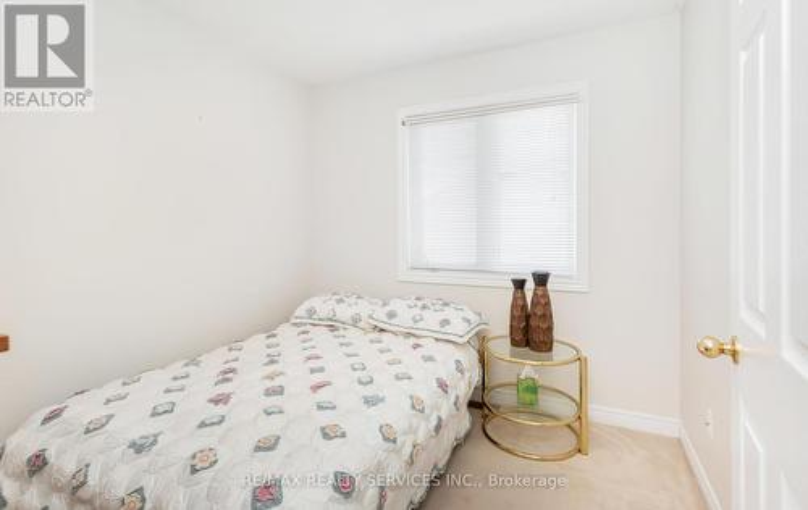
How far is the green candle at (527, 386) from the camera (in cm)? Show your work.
Endpoints: (527, 366), (527, 407)
Physical size: about 25.0 cm
Size in pixels = 407 - 366 = 41 px
Focal length: about 380 px
Distance = focal length * physical size / size in pixels = 380 * 25.0 / 41 = 231.7 cm
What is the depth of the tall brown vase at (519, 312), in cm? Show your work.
Endpoints: (518, 277), (518, 347)
Physical size: about 39.5 cm
Size in pixels = 347 - 277 = 70 px
Distance = focal length * physical size / size in pixels = 380 * 39.5 / 70 = 214.4 cm
